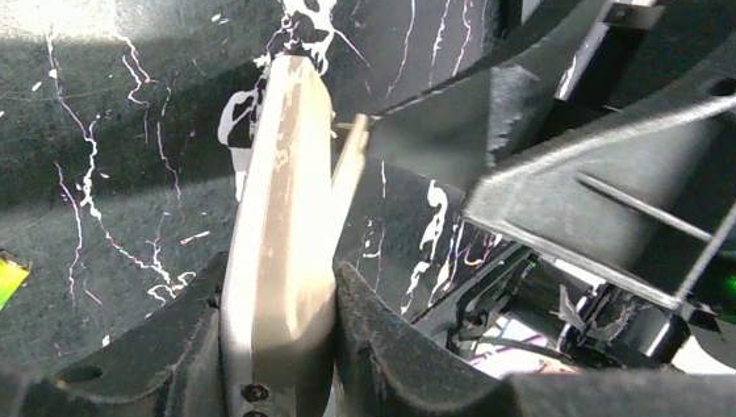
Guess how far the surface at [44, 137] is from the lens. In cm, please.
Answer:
The depth is 14 cm.
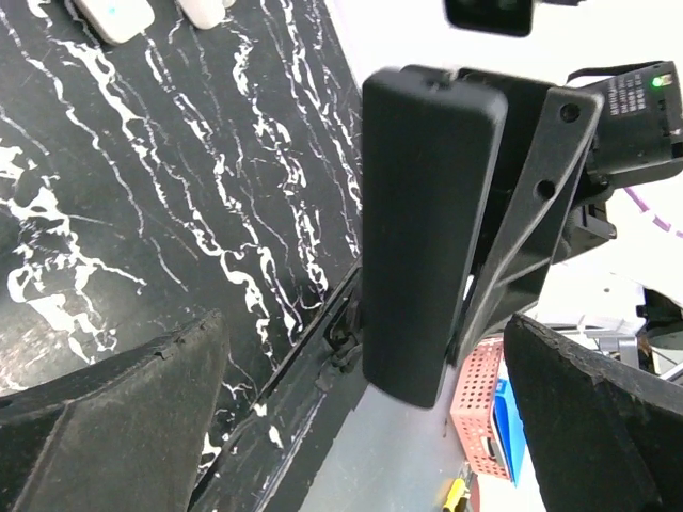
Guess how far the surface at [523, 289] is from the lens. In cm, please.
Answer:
The depth is 22 cm.
